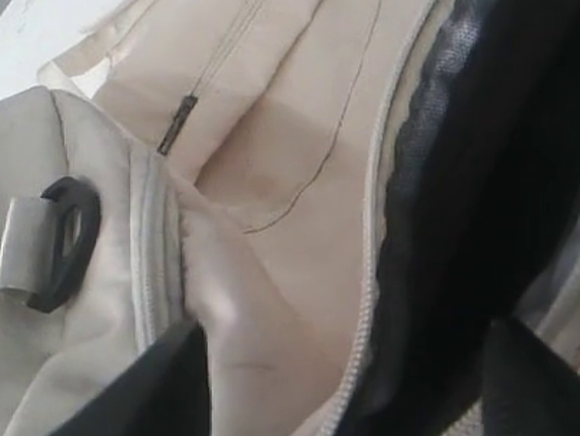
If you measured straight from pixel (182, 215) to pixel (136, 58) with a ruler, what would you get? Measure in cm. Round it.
23
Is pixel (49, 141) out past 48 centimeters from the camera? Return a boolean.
False
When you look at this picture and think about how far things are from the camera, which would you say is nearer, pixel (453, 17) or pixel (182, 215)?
pixel (453, 17)
